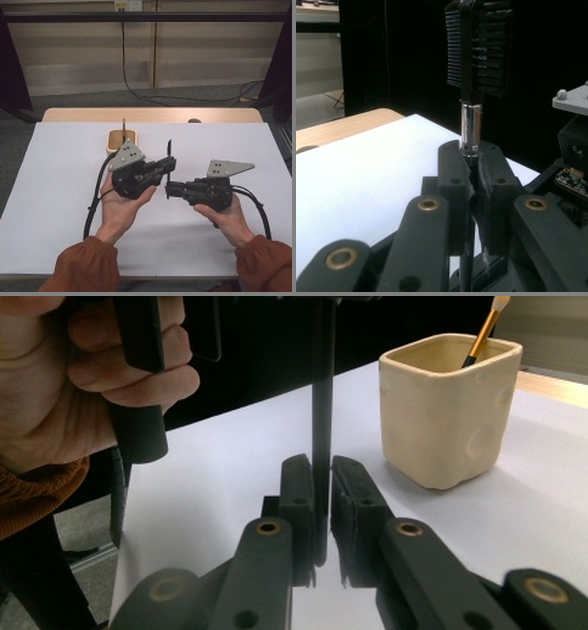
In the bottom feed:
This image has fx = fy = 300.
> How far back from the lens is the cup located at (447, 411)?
218 millimetres from the camera.
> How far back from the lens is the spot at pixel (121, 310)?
102 millimetres from the camera.
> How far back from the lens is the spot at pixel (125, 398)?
135 millimetres from the camera.
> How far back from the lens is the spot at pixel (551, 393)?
390 millimetres from the camera.
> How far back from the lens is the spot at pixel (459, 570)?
57 millimetres from the camera.
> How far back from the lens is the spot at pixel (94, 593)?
1247 millimetres from the camera.
